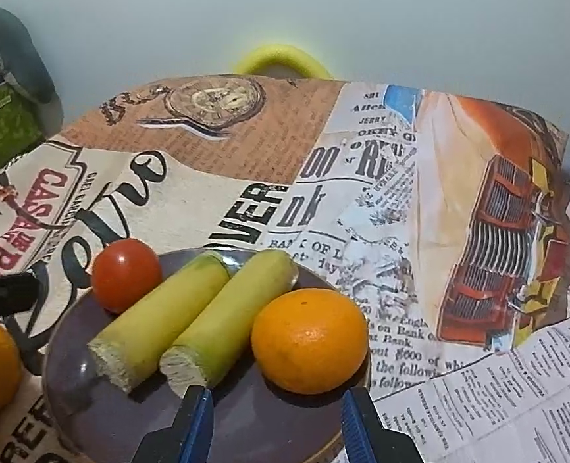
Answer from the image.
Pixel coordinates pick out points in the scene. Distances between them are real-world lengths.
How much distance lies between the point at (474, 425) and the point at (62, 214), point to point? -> Approximately 40.5 centimeters.
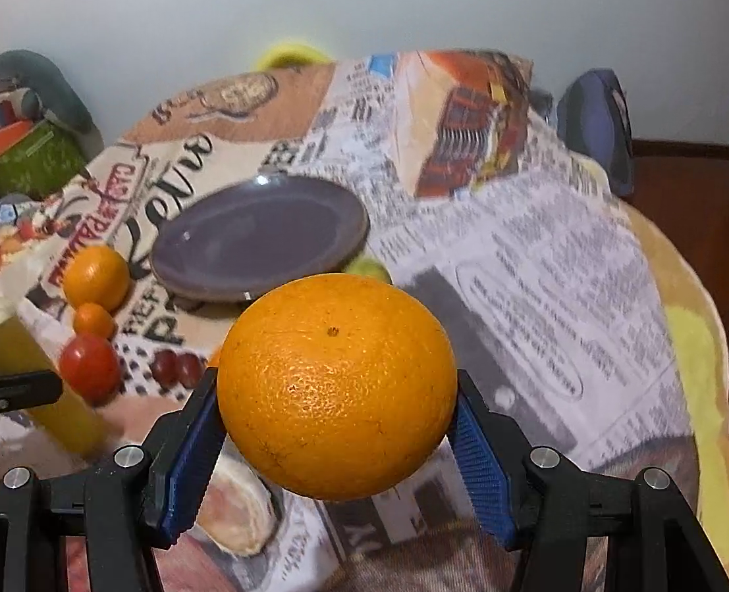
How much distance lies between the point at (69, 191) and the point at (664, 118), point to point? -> Approximately 194.6 centimeters.
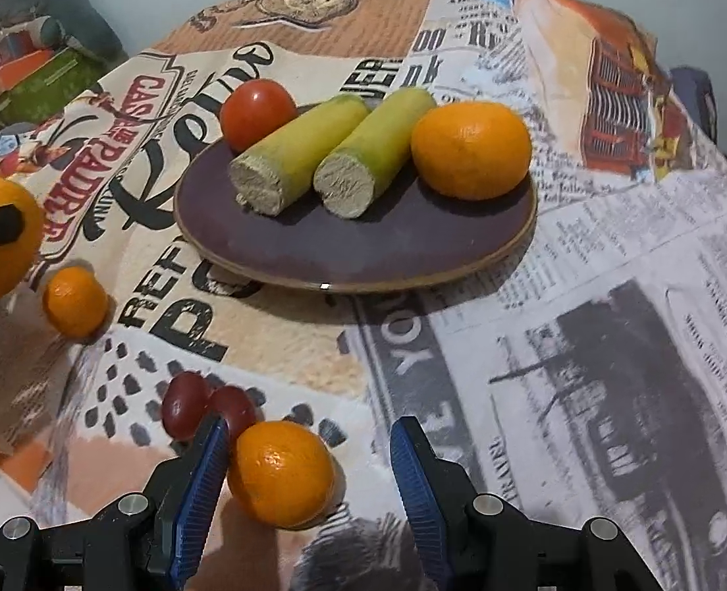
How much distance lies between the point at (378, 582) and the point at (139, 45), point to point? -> Approximately 165.9 centimeters.
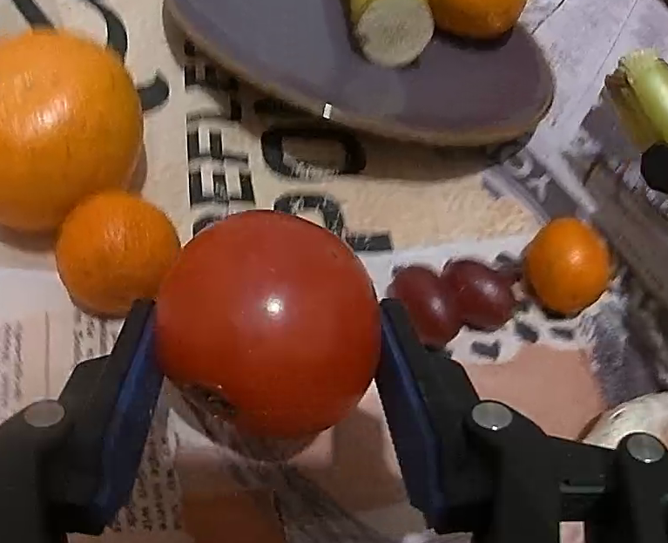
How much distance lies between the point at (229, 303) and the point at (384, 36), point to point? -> Approximately 16.7 centimeters.
